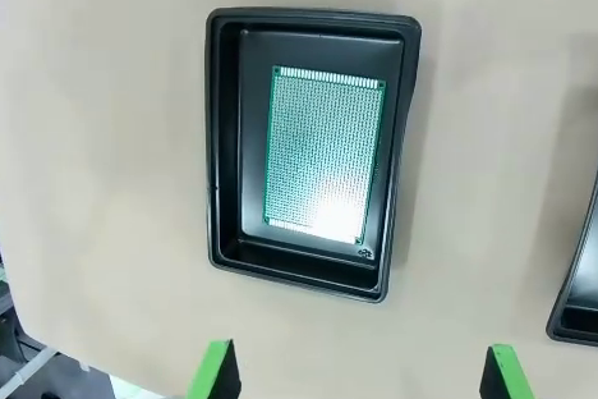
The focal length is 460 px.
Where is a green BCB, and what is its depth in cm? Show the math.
Location: (323, 154)
Edge pixels: (309, 233), (329, 73)
Size in pixels = √((329 - 309)² + (233 - 73)²) = 161 px
Real size ≈ 11.8 cm
Distance from the camera = focal length × real size / size in pixels = 460 × 11.8 / 161 = 33.7 cm
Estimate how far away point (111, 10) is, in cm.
31.3
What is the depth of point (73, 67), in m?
0.34
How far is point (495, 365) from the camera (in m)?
0.13
